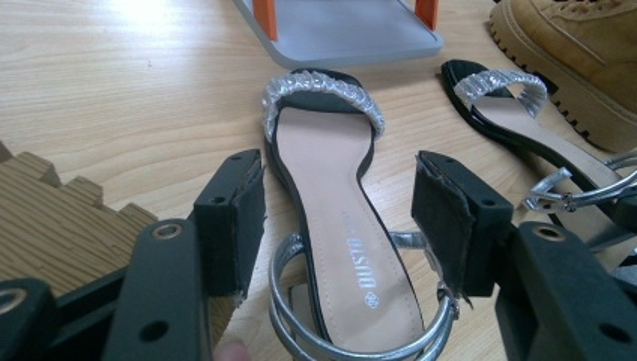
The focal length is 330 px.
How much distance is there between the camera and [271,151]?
234mm

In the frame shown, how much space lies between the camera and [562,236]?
70mm

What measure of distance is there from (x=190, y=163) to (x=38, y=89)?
10.8 cm

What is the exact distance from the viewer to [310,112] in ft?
0.84

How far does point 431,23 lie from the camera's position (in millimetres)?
416

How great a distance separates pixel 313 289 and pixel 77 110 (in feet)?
0.63

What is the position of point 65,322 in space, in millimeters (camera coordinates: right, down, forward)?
(-48, 27, 62)

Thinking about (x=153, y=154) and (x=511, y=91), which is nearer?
(x=153, y=154)

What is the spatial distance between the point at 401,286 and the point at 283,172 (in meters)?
0.10

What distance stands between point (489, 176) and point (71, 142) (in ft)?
1.09

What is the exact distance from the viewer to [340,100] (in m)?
0.26

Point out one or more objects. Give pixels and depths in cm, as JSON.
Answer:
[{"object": "mat", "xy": [51, 218], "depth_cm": 9.2}]

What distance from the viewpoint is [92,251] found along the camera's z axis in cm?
9.2

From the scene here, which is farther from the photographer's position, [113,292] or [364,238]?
[364,238]

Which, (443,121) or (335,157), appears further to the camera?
(443,121)

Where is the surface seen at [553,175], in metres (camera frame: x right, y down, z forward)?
(0.208, -0.005, 0.287)

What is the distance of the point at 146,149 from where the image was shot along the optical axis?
0.21m

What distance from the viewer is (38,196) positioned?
9.4cm
